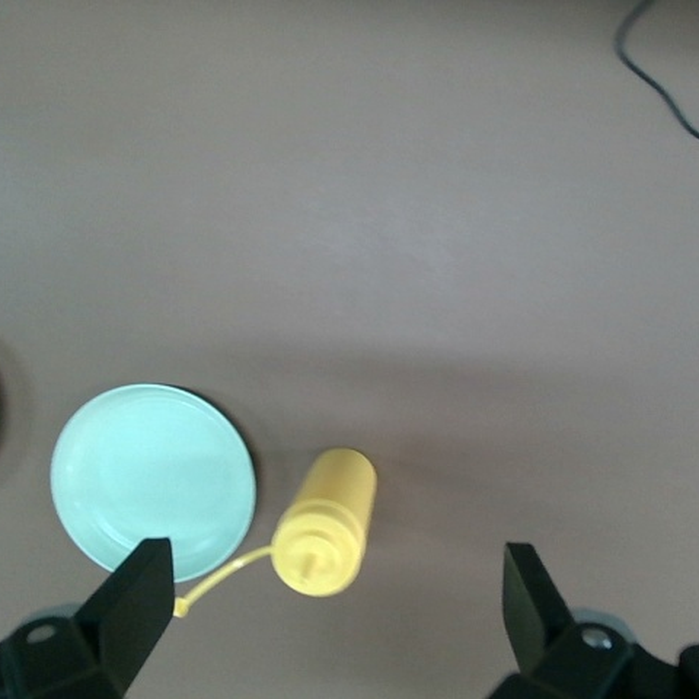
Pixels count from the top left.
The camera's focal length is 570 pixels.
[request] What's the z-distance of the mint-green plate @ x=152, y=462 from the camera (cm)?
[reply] Looks like 55.4cm.
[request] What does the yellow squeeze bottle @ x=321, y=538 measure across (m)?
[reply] Something like 0.060m.
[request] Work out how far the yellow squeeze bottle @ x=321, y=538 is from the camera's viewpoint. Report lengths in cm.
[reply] Depth: 38.1cm.
